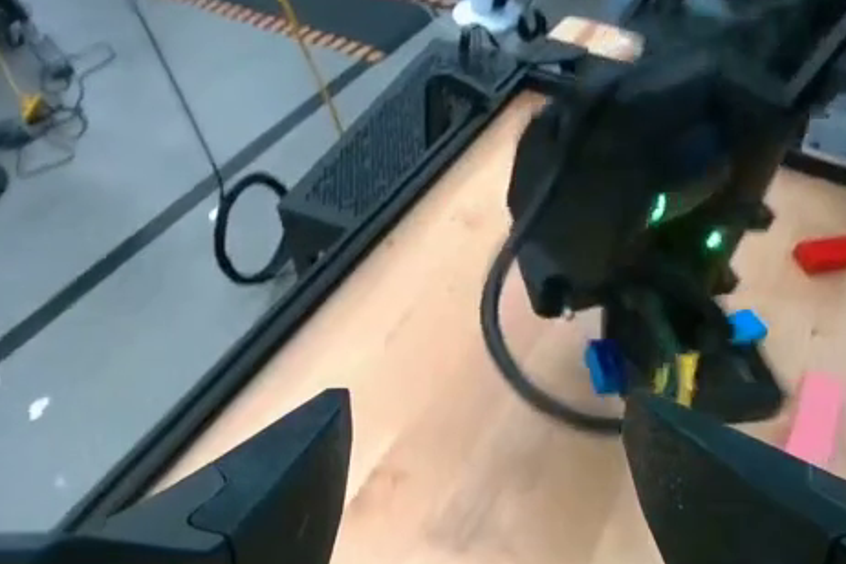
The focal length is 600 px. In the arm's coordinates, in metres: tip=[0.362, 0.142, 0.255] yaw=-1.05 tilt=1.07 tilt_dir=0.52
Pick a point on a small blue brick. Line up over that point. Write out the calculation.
Small blue brick: pixel (607, 368)
Going straight down, the gripper lands: below the picture
Error right in the picture ≈ 0.089 m
Error up in the picture ≈ 0.146 m
Picture right, in the arm's axes = (cos(yaw), sin(yaw)) = (cos(-1.05), sin(-1.05)) = (0.498, -0.867)
Picture up, in the arm's axes = (-sin(yaw), cos(yaw)) = (0.867, 0.498)
Move = error right × picture right + error up × picture up = 0.089 × (0.498, -0.867) + 0.146 × (0.867, 0.498) = (0.171, -0.004) m
Goal = tip + move = (0.362, 0.142) + (0.171, -0.004) = (0.533, 0.138) m
Distance to move = √(0.171² + (-0.004)²) = 0.171 m
Lined up before moving (within 0.02 m)? 0.171 ≥ 0.02, so no
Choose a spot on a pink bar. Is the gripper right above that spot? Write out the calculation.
Pink bar: pixel (812, 412)
Going straight down, the gripper lands: below the picture
Error right in the picture ≈ 0.238 m
Error up in the picture ≈ 0.153 m
Picture right, in the arm's axes = (cos(yaw), sin(yaw)) = (cos(-1.05), sin(-1.05)) = (0.498, -0.867)
Picture up, in the arm's axes = (-sin(yaw), cos(yaw)) = (0.867, 0.498)
Move = error right × picture right + error up × picture up = 0.238 × (0.498, -0.867) + 0.153 × (0.867, 0.498) = (0.251, -0.130) m
Goal = tip + move = (0.362, 0.142) + (0.251, -0.130) = (0.613, 0.012) m
Distance to move = √(0.251² + (-0.130)²) = 0.283 m
Lined up (within 0.02 m)? 0.283 ≥ 0.02, so no
